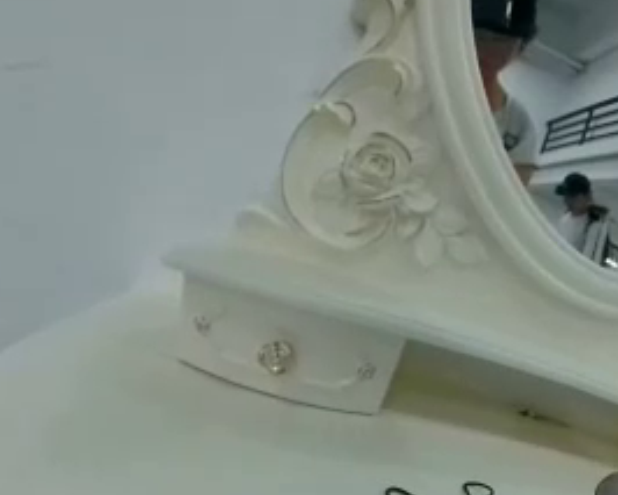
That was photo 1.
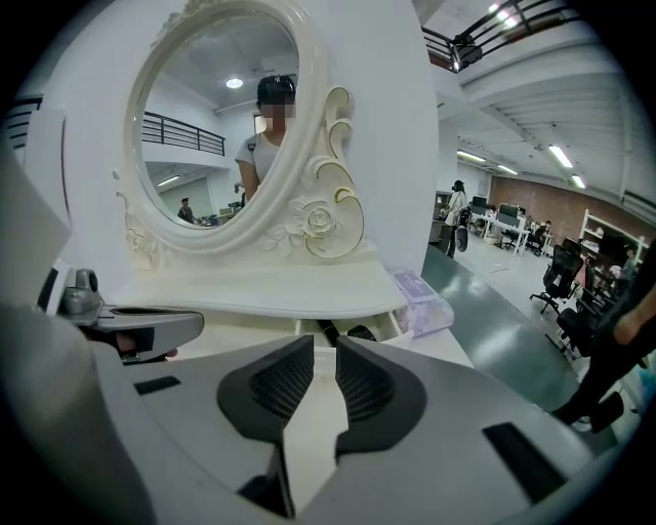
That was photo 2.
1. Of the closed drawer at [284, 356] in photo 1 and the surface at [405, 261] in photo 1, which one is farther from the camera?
That's the surface at [405, 261] in photo 1.
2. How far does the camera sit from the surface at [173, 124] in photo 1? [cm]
I'd estimate 36 cm.
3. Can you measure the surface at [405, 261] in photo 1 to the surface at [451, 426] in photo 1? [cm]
Around 16 cm.
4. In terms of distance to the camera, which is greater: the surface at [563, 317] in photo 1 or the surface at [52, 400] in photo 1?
I'd go with the surface at [563, 317] in photo 1.
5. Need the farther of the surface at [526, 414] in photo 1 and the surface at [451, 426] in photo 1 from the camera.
The surface at [526, 414] in photo 1 sits farther back.
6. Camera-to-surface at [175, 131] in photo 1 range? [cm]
Around 36 cm.
